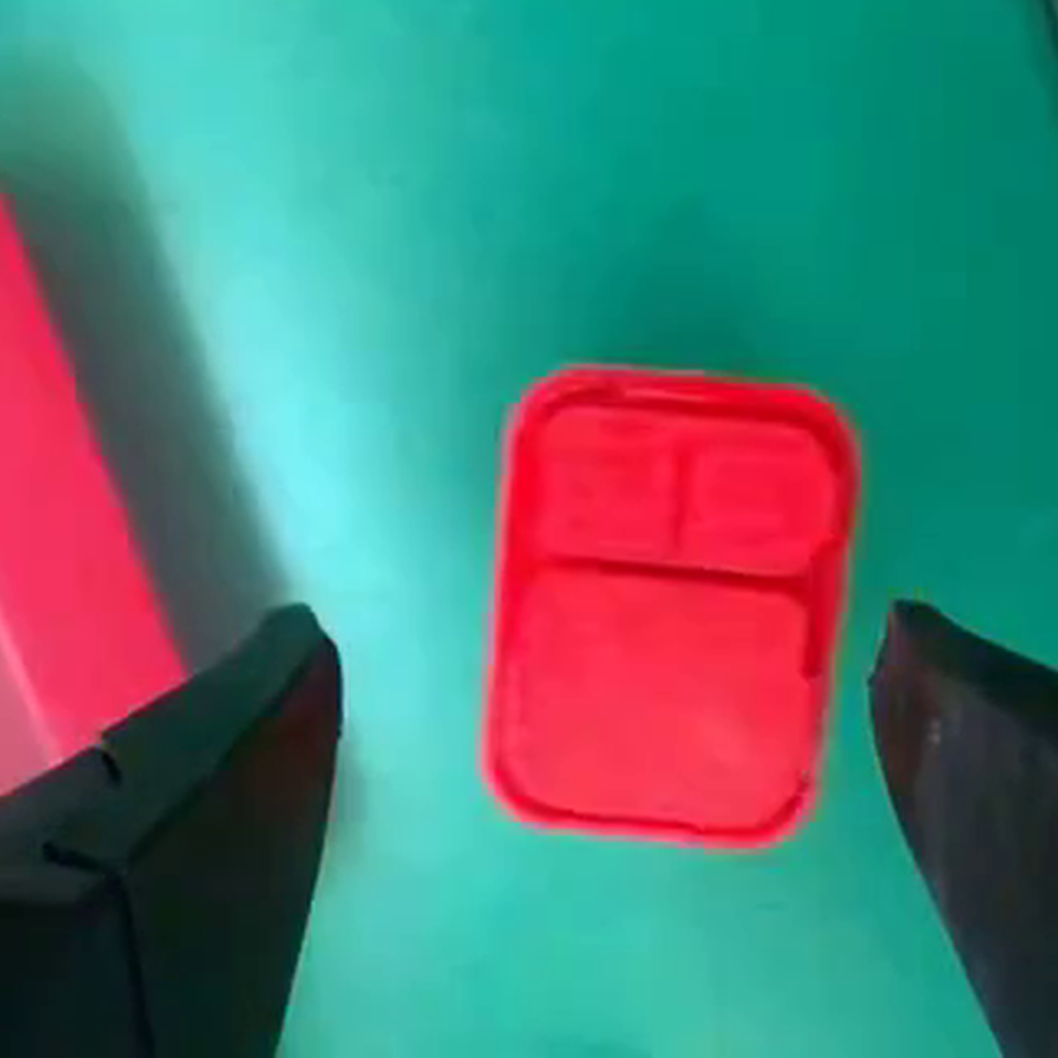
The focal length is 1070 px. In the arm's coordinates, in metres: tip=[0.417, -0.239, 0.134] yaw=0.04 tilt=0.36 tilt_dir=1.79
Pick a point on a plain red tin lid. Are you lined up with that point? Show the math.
Plain red tin lid: pixel (669, 601)
Where the gripper would land: (598, 619)
Error right in the picture ≈ 0.010 m
Error up in the picture ≈ 0.003 m
Picture right, in the arm's axes = (cos(yaw), sin(yaw)) = (cos(0.04), sin(0.04)) = (0.999, 0.040)
Picture up, in the arm's axes = (-sin(yaw), cos(yaw)) = (-0.040, 0.999)
Move = error right * picture right + error up * picture up = 0.010 * (0.999, 0.040) + 0.003 * (-0.040, 0.999) = (0.010, 0.003) m
Goal = tip + move = (0.417, -0.239) + (0.010, 0.003) = (0.427, -0.236) m
Distance to move = sqrt(0.010^2 + 0.003^2) = 0.010 m
Lined up (within 0.02 m)? 0.010 < 0.02, so yes
